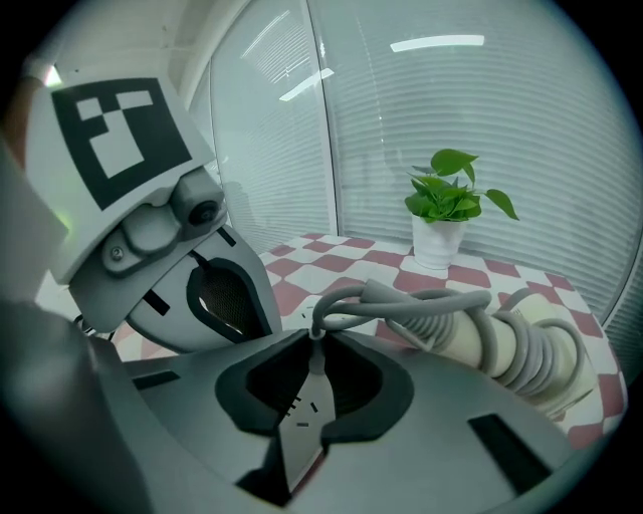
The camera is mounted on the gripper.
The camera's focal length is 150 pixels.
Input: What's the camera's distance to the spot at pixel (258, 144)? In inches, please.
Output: about 25.2 inches
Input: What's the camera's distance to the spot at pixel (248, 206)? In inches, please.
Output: about 36.2 inches
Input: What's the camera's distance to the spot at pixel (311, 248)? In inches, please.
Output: about 16.8 inches
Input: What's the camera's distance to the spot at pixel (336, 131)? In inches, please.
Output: about 16.4 inches
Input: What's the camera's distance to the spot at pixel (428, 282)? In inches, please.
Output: about 8.9 inches
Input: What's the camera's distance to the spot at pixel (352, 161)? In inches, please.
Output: about 17.1 inches
